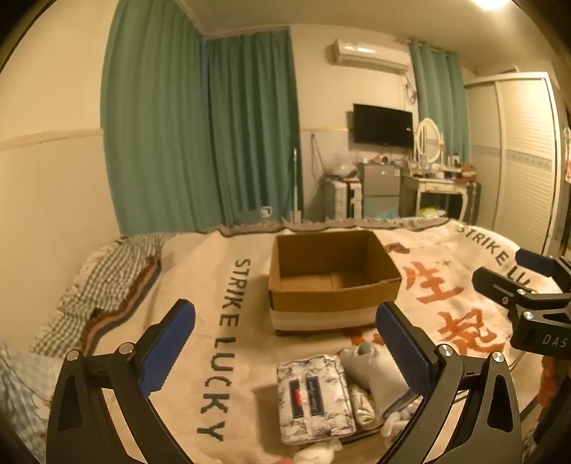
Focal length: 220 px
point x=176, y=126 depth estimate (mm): 1289
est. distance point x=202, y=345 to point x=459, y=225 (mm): 830
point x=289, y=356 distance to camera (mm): 327
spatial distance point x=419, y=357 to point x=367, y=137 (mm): 2365
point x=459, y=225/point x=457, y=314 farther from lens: point x=459, y=225
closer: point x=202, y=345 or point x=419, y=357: point x=419, y=357
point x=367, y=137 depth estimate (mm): 1984
